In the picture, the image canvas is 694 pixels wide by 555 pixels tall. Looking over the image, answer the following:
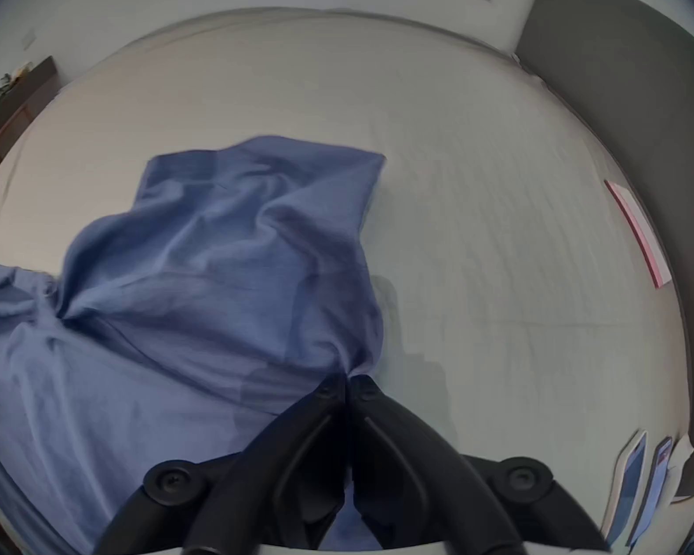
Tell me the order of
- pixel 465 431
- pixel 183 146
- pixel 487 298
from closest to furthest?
pixel 465 431, pixel 487 298, pixel 183 146

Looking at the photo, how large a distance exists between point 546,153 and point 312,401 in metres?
0.368

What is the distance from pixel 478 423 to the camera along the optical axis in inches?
4.10

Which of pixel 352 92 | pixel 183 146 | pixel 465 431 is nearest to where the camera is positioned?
pixel 465 431

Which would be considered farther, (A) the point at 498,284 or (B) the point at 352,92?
(B) the point at 352,92

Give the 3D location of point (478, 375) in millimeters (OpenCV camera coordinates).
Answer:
(69, 52, 114)

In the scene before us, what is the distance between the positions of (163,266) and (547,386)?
239mm

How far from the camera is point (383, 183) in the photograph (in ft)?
0.511

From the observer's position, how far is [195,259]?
4.68 inches

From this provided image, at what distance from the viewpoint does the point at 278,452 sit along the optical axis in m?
0.058

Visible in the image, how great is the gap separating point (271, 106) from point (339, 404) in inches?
9.11

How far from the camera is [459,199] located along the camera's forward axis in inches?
6.33

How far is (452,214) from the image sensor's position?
15.4cm

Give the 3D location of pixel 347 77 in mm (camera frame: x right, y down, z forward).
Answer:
(1, -223, 222)

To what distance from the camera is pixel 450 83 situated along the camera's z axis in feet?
0.857

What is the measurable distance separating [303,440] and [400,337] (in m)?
0.069

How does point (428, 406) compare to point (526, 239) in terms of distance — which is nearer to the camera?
point (428, 406)

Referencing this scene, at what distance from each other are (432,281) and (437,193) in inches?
2.68

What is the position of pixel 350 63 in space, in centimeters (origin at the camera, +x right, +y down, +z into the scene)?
(0.5, -27.6, 24.5)

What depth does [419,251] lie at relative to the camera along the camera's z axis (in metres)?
0.139

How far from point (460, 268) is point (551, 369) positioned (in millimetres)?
94

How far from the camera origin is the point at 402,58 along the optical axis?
28.2 centimetres

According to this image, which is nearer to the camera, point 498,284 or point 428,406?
point 428,406
